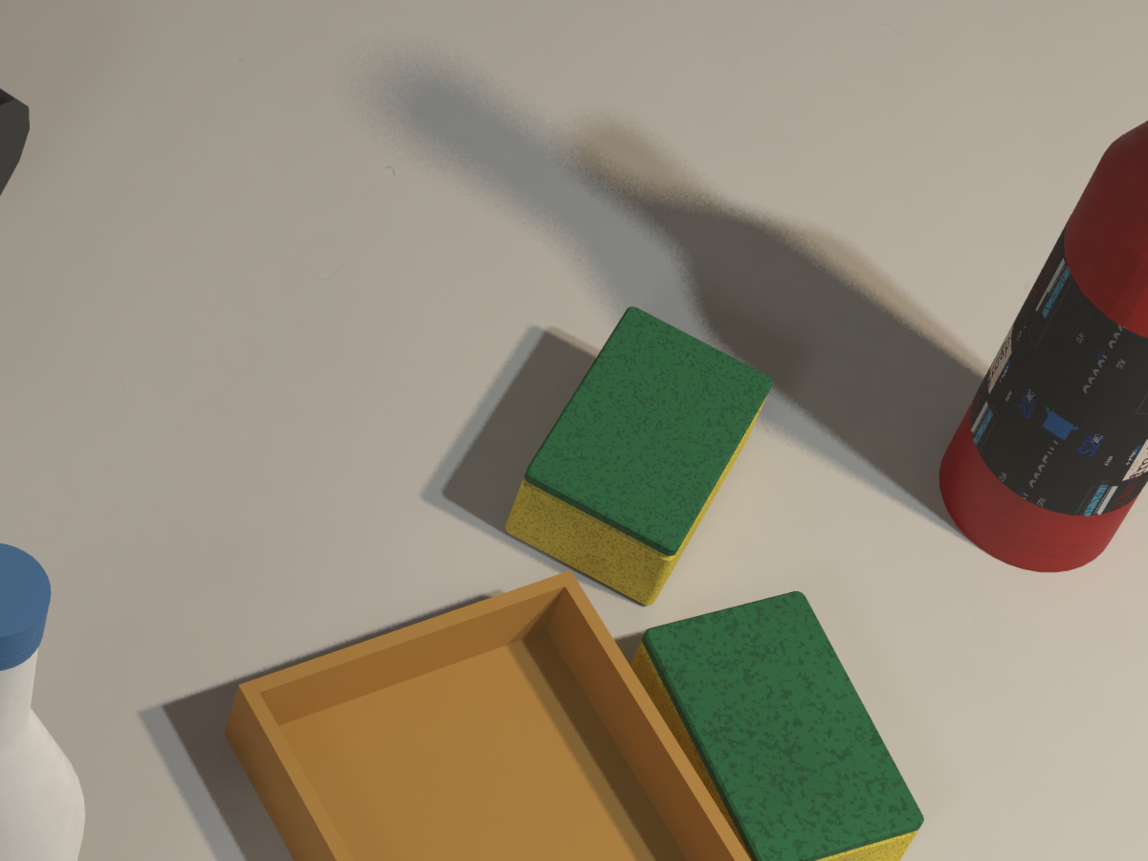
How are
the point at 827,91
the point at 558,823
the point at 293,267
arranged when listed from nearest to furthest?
the point at 558,823, the point at 293,267, the point at 827,91

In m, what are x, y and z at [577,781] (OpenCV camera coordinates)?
(0.001, 0.129, 1.294)

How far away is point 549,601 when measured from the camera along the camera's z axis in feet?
4.30

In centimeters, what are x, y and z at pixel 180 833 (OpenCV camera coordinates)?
(-14.0, 14.3, 124.5)

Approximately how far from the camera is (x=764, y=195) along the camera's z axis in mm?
1495

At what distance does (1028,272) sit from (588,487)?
274mm

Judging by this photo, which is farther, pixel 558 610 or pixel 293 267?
pixel 293 267

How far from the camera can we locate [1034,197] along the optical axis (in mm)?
1532

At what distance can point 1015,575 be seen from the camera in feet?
4.60

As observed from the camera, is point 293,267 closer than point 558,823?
No

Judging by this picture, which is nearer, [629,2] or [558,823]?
[558,823]

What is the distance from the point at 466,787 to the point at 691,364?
202 millimetres

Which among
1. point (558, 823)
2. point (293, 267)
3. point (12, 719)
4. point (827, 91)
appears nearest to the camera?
point (12, 719)

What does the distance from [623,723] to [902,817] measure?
0.11 metres

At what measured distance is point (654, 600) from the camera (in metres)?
1.35

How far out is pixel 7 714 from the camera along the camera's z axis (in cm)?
95.5

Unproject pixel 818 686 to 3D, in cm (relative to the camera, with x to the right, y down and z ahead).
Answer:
(9.1, 9.5, 131.1)

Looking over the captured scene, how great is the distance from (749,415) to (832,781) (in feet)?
0.52

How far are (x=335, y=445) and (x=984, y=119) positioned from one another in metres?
0.36

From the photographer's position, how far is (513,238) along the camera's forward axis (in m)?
1.45

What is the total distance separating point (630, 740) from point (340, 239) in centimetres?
25.9

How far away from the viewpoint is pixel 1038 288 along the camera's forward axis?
1.33 m

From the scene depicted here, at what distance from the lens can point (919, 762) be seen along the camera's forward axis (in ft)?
4.39
